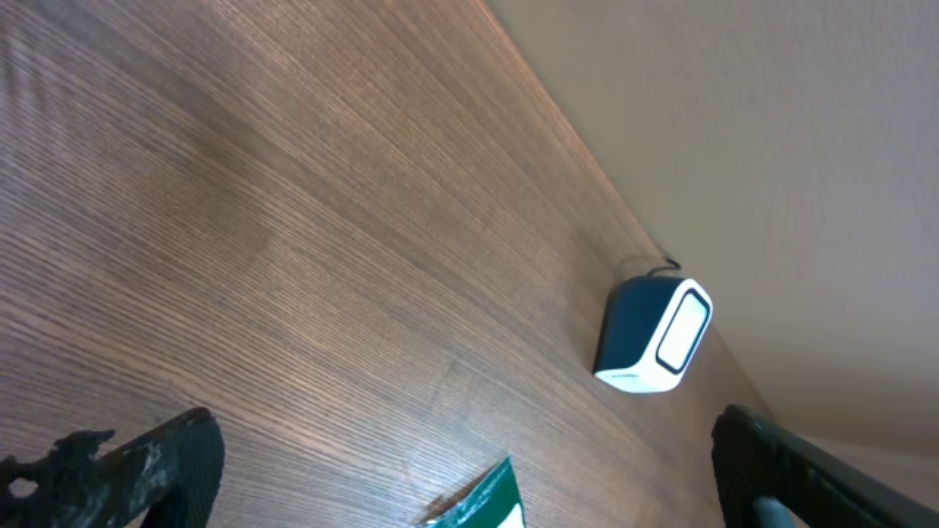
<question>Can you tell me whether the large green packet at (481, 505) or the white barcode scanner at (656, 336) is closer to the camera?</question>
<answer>The large green packet, I think.</answer>
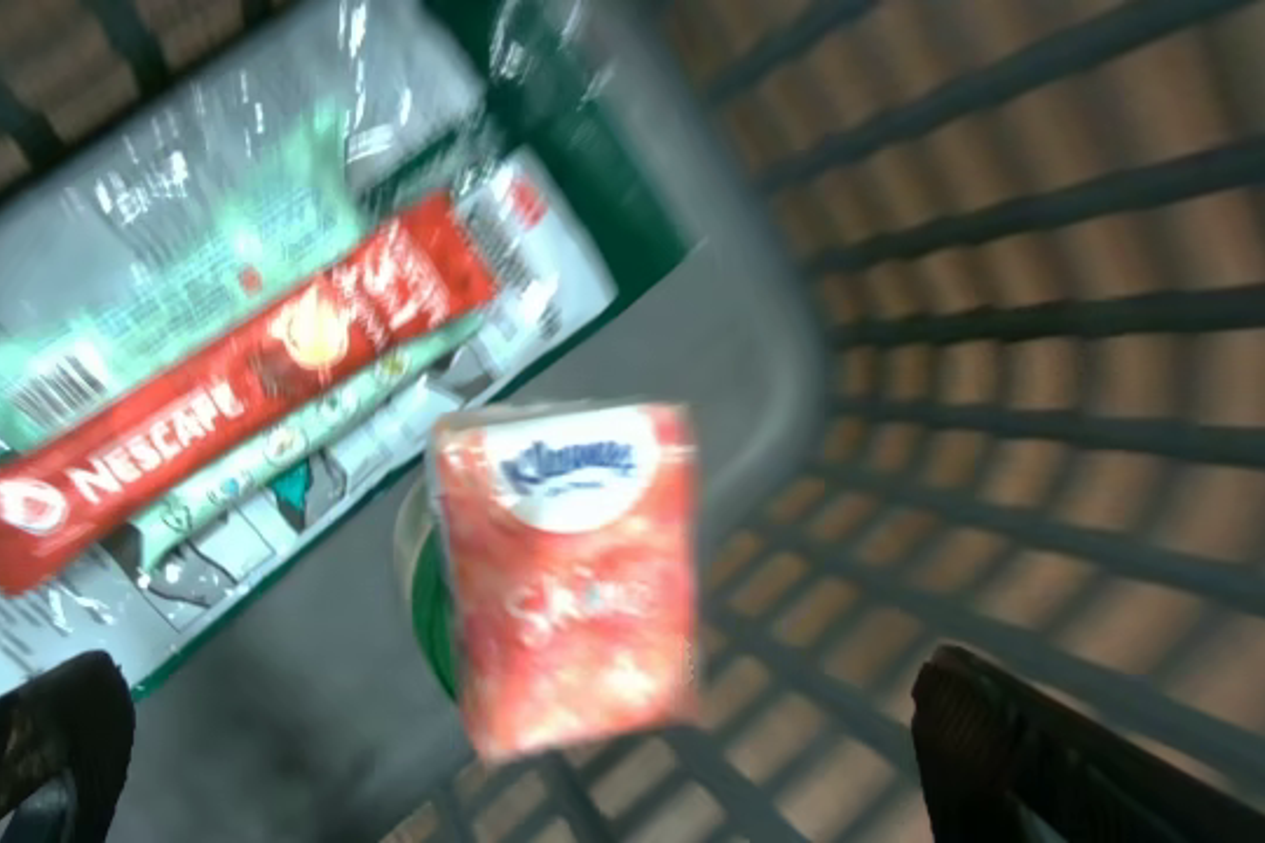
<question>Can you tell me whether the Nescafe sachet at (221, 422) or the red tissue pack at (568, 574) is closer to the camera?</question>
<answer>The red tissue pack, I think.</answer>
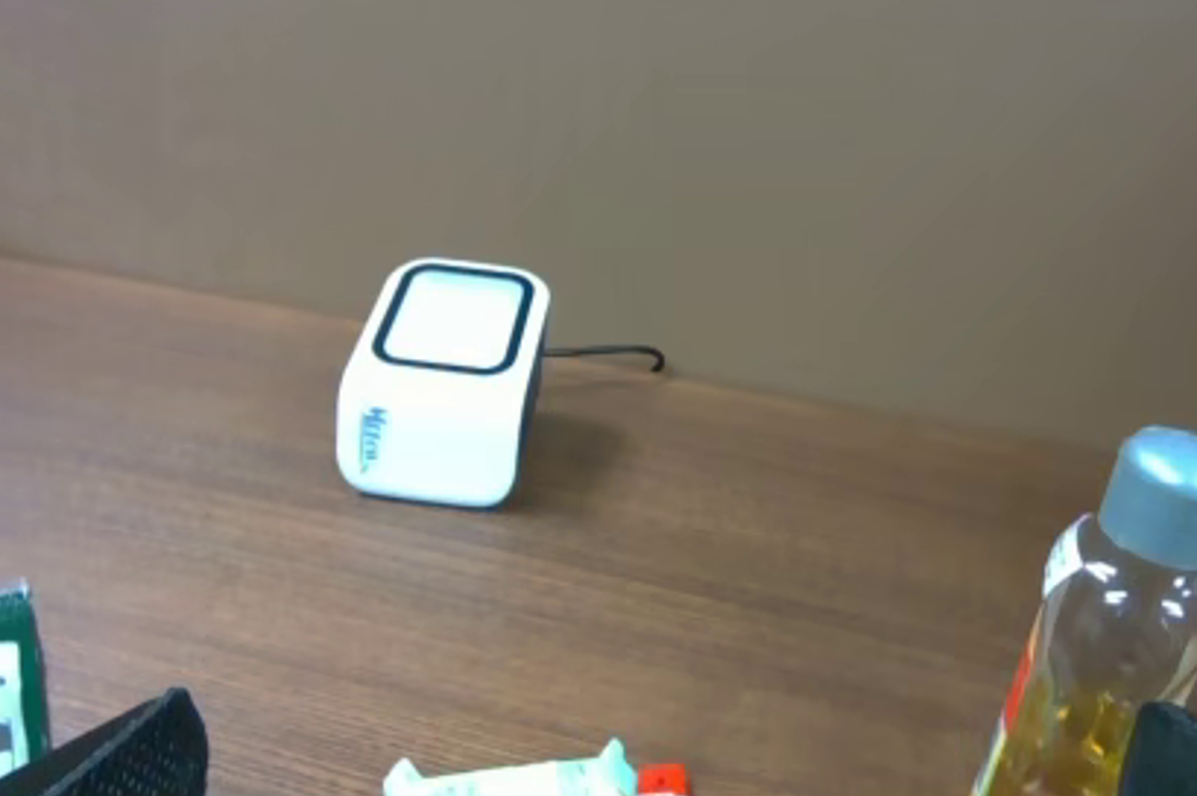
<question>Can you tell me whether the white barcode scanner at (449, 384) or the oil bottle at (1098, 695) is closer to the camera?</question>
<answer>The oil bottle, I think.</answer>
